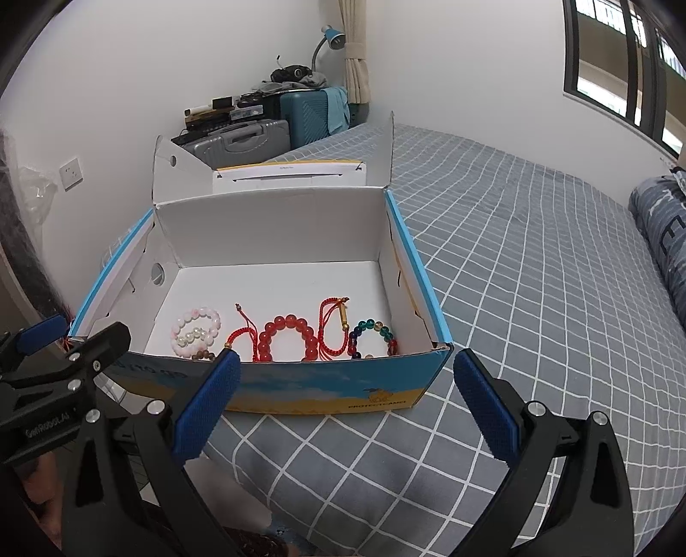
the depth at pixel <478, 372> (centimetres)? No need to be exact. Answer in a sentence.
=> As far as I can tell, pixel <478, 372> is 9 cm from the camera.
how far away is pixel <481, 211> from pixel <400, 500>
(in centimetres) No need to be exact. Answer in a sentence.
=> The vector from pixel <400, 500> to pixel <481, 211> has a length of 63 cm.
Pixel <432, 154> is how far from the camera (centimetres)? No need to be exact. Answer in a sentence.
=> The distance between the lens and pixel <432, 154> is 90 cm.
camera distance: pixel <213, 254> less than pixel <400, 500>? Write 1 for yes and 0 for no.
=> 0
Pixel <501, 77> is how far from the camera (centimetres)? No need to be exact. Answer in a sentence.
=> The depth of pixel <501, 77> is 75 cm.
